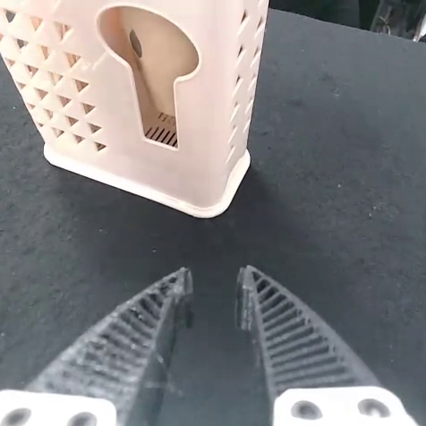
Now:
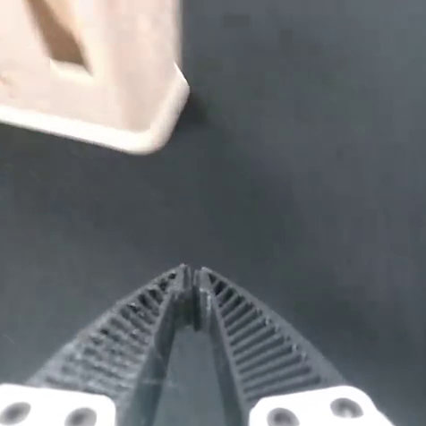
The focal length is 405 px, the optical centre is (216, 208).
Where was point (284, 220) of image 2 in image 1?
[332, 300]
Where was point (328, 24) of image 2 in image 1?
[384, 122]
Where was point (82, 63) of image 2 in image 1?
[170, 138]
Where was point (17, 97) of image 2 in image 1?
[103, 157]
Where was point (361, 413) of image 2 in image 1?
on the gripper
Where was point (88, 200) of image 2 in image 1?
[152, 256]
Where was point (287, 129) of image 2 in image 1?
[341, 213]
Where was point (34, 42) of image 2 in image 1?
[134, 118]
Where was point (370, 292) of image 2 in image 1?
[412, 383]
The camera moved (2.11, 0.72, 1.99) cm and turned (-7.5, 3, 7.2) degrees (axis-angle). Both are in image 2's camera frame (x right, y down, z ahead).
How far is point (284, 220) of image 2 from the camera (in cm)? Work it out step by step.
Match in image 1: (332, 300)
Lens distortion: small
With the camera's turn undone = (332, 300) rotated by (7.5, -3, -7.2) degrees = (314, 231)
Parallax in x = 314 - 284 = 30 px
Pixels from centre = 314 - 216 = 98 px
Depth = (focal length · move right - pixels from centre · move ahead) / parallax = (405 · 2.11 - 98 · 1.99) / 30 = (854.55 - 195.02) / 30 = 659.53 / 30 = 22.0 cm
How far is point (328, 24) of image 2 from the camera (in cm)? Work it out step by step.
Match in image 1: (384, 122)
Lens distortion: small
With the camera's turn undone = (384, 122) rotated by (7.5, -3, -7.2) degrees = (350, 47)
Parallax in y = 47 - 24 = 23 px
Pixels from centre = 47 - 208 = -161 px
Depth = (focal length · move down - pixels from centre · move ahead) / parallax = (405 · 0.72 - (-161) · 1.99) / 23 = (291.6 - (-320.39)) / 23 = 611.99 / 23 = 26.6 cm
